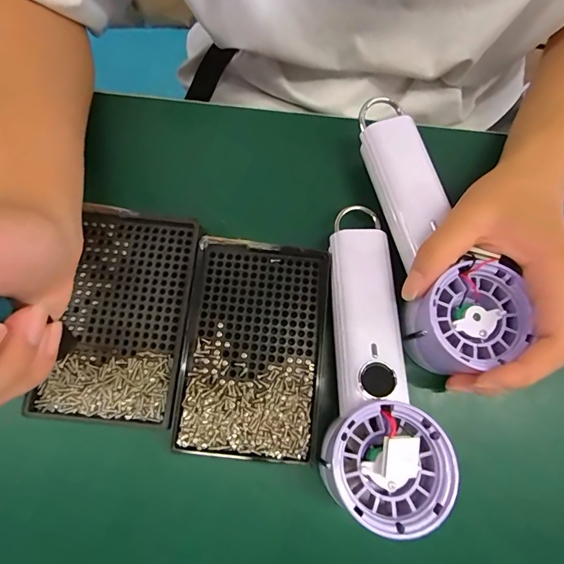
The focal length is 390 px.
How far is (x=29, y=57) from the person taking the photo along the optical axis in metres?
0.237

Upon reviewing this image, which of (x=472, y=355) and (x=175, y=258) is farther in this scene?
(x=175, y=258)

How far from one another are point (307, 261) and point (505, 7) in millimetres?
239

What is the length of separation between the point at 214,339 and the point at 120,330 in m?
0.064

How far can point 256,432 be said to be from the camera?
0.241 m

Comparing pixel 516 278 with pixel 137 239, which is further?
pixel 137 239

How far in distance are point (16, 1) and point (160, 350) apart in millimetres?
236

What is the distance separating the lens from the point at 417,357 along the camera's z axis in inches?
10.34

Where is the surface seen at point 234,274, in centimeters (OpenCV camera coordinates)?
(-3.3, -0.5, 26.8)

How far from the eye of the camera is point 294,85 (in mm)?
386

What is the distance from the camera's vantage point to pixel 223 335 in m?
0.258

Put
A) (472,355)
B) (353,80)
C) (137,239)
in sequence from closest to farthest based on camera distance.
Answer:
(472,355) → (137,239) → (353,80)

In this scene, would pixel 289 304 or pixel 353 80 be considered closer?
pixel 289 304

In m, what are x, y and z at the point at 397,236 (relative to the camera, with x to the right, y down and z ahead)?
(0.078, -0.030, 0.262)

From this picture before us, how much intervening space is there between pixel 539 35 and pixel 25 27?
0.366 m

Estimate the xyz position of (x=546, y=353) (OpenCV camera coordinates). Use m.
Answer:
(0.133, 0.036, 0.198)

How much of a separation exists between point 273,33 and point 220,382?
0.905ft

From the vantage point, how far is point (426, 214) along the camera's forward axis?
25.3 centimetres

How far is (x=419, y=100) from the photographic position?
384mm

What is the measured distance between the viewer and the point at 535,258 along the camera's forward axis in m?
0.219

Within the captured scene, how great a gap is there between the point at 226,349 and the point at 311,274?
0.251ft

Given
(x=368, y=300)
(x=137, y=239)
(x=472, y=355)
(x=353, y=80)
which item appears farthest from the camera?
(x=353, y=80)

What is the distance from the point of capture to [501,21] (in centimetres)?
29.5
